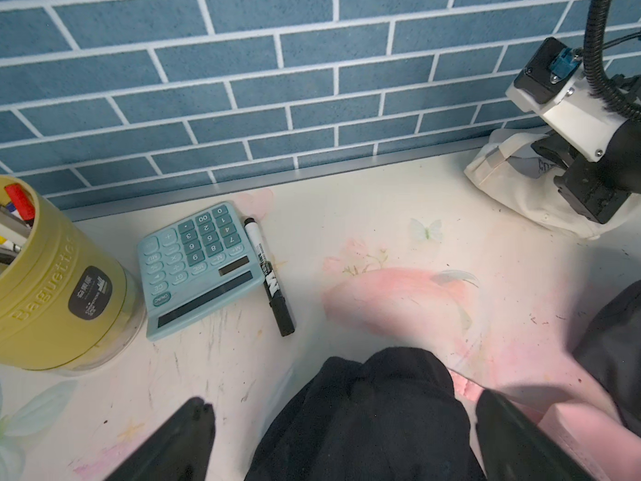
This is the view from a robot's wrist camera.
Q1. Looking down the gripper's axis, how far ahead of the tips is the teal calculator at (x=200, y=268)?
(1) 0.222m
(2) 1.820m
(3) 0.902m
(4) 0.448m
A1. 1

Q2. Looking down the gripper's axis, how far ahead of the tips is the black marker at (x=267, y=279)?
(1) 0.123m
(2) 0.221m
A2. 2

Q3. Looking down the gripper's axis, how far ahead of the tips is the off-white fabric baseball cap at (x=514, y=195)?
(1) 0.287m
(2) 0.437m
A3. 1

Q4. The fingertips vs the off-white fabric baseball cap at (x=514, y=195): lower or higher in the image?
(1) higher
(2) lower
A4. 2

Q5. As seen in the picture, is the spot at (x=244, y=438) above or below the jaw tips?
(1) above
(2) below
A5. 2

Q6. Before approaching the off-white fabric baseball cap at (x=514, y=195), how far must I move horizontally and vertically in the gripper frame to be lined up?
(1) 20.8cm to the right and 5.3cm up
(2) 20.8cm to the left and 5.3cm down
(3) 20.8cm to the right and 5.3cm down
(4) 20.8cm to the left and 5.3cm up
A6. 3

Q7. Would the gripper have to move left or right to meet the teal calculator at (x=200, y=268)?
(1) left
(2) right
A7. 1

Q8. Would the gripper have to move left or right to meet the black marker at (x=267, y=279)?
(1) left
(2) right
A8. 1

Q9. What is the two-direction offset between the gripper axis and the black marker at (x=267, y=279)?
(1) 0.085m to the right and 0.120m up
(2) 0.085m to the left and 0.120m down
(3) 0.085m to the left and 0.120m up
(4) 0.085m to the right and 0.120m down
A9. 2

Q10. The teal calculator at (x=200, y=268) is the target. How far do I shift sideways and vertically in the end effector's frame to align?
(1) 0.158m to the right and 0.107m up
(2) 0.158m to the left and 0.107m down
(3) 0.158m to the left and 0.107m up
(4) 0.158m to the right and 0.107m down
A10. 2

